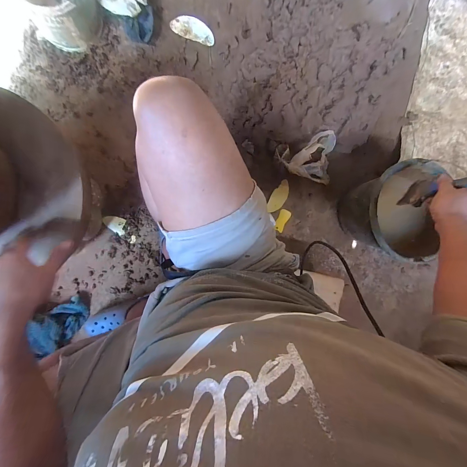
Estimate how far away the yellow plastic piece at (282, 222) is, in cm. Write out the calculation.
Edges: (288, 210), (276, 230)
Real size: about 8.0 cm
Size in pixels = sqrt((288 - 276)^2 + (230 - 210)^2) = 23 px
Focal length: about 230 px
Distance from the camera = focal length * real size / size in pixels = 230 * 8.0 / 23 = 80.0 cm
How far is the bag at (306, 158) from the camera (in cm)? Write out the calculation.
Edges: (276, 148), (333, 148)
Real size: about 18.7 cm
Size in pixels = 333 - 276 = 57 px
Distance from the camera = focal length * real size / size in pixels = 230 * 18.7 / 57 = 75.5 cm
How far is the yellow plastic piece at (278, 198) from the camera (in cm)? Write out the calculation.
Edges: (287, 181), (268, 212)
Real size: about 12.2 cm
Size in pixels = sqrt((287 - 268)^2 + (212 - 181)^2) = 36 px
Distance from the camera = focal length * real size / size in pixels = 230 * 12.2 / 36 = 77.9 cm
